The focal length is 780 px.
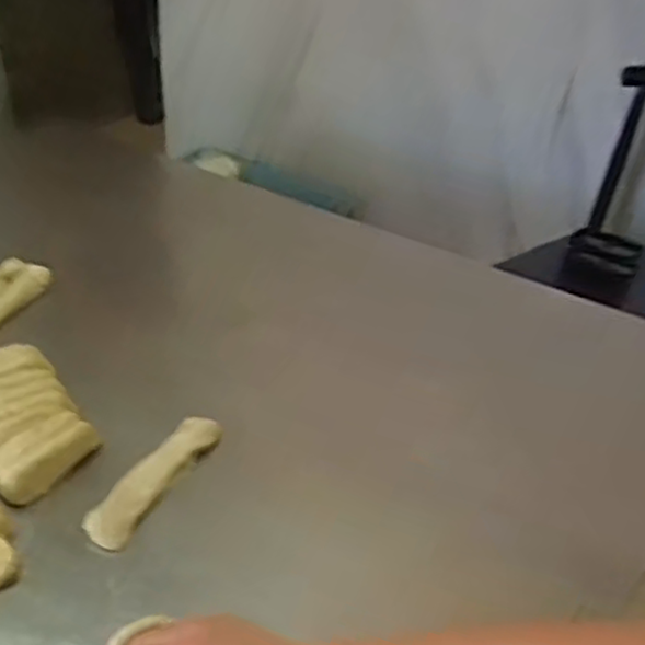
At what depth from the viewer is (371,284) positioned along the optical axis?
972 millimetres

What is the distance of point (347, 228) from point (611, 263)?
47.5cm

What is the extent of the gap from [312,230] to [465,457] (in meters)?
0.362

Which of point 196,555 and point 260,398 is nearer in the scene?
point 196,555

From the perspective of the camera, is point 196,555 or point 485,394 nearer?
point 196,555

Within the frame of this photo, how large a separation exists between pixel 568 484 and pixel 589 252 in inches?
20.09

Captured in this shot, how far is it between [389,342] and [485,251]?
31.77 inches

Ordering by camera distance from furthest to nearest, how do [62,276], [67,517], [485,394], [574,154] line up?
[574,154] → [62,276] → [485,394] → [67,517]

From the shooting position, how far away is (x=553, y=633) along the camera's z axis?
0.472 metres

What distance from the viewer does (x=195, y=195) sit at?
1192 mm

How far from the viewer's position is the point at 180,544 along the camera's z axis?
0.666 meters

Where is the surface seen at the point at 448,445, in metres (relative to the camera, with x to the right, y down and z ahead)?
(0.139, 0.144, 0.935)

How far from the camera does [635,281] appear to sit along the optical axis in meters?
1.349

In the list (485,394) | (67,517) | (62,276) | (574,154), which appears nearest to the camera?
(67,517)

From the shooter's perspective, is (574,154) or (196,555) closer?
(196,555)

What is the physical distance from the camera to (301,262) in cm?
103.8

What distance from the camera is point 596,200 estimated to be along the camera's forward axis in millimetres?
1520

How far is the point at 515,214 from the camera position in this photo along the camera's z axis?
158.4 centimetres

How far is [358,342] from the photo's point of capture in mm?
924

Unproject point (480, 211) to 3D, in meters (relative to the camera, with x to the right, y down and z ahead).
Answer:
(0.271, -0.187, 1.600)

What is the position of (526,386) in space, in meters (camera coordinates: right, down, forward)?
(0.209, 0.075, 0.901)

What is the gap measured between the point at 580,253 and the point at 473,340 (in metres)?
0.483

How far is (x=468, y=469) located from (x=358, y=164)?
0.886 meters
